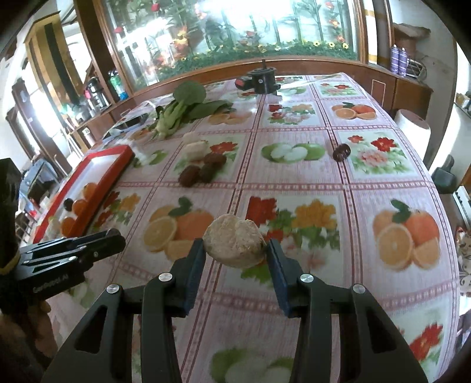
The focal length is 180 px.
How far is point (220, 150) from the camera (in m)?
0.260
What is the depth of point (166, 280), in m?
0.071
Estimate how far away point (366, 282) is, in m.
0.104
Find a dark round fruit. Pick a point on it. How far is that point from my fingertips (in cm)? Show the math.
Where the fingertips would meet: at (235, 246), depth ~ 12.9 cm
Dark round fruit: at (188, 177), depth ~ 21.5 cm
Forward = object depth - fingertip depth = 21.5 - 12.9 = 8.6 cm
Right of the fingertips ~ -5.6 cm
Down from the fingertips ~ -6.0 cm
Total distance = sqrt(forward**2 + right**2 + down**2) = sqrt(8.6**2 + (-5.6)**2 + (-6.0)**2) = 11.9 cm
